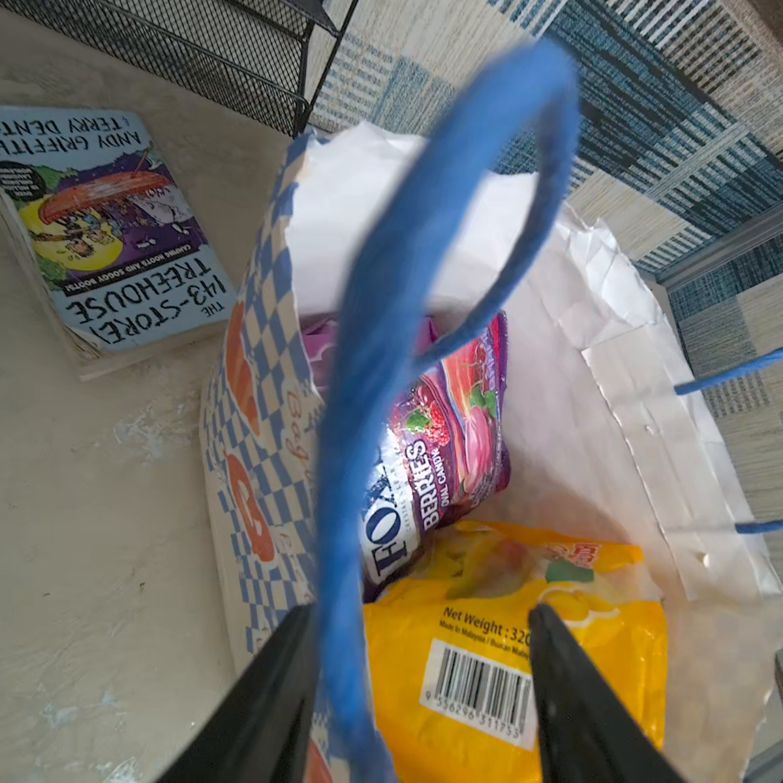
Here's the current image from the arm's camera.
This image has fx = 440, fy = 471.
how far is the purple berry packet away from the gripper tips
Measure in centimetres. Tell me briefly. approx 15.8 cm
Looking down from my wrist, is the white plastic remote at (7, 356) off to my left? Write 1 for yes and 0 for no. No white plastic remote in view, so I can't say.
